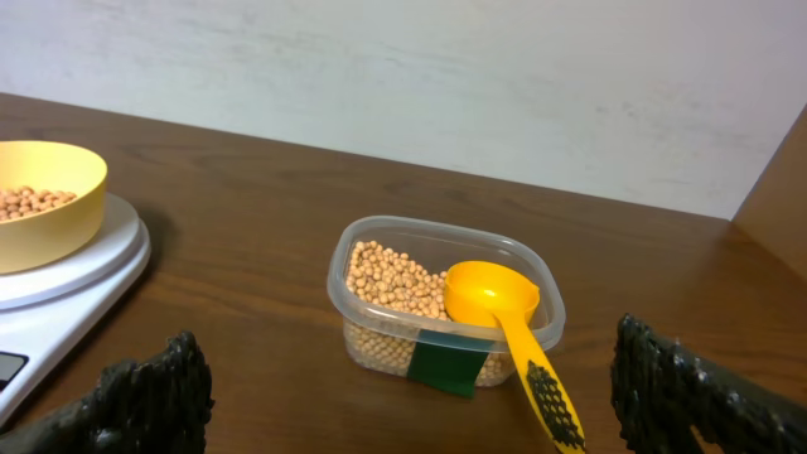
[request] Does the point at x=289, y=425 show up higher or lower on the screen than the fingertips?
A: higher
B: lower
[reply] B: lower
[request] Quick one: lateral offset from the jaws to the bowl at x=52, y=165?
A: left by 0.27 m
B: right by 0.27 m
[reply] A: left by 0.27 m
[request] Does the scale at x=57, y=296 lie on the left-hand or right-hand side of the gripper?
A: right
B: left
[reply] B: left
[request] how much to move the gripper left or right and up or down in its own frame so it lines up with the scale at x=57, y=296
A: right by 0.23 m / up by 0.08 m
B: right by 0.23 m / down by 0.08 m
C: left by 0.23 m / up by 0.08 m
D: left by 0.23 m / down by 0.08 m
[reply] D: left by 0.23 m / down by 0.08 m
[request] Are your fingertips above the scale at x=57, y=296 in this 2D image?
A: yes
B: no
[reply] B: no
